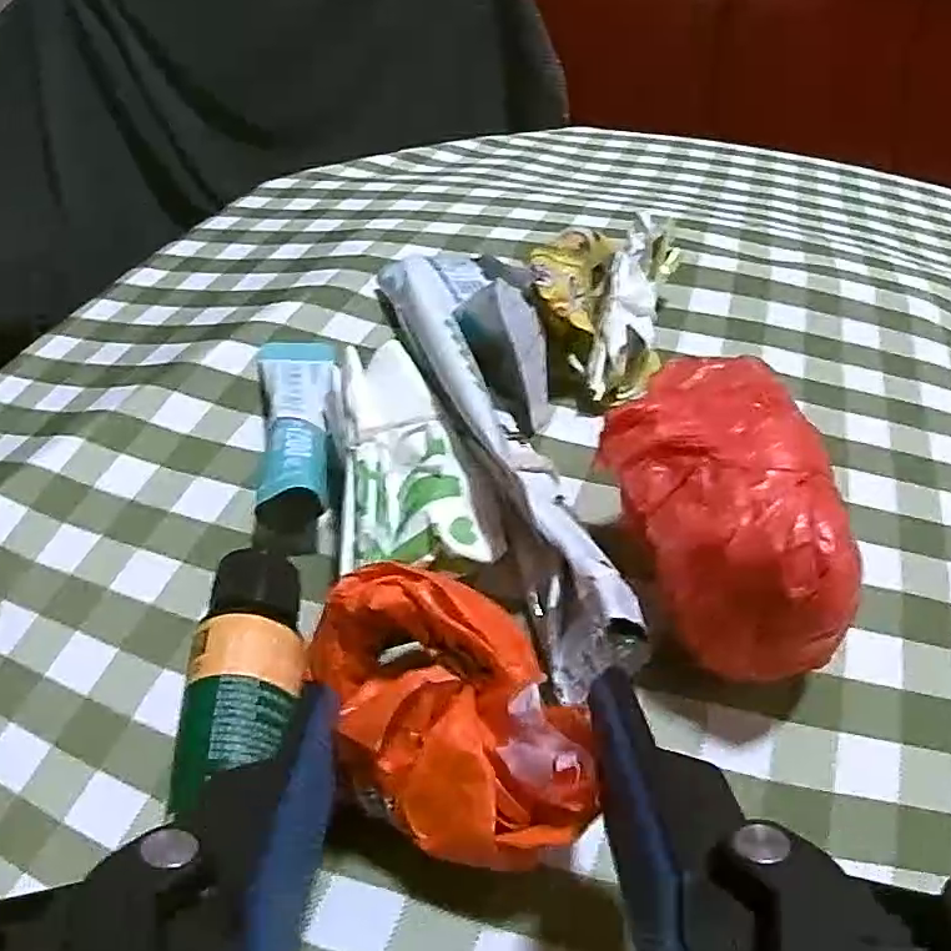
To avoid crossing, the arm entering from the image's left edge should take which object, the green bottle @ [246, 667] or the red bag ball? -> the green bottle
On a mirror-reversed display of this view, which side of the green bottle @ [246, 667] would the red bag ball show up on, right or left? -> left
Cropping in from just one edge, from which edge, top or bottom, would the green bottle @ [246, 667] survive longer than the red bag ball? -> top
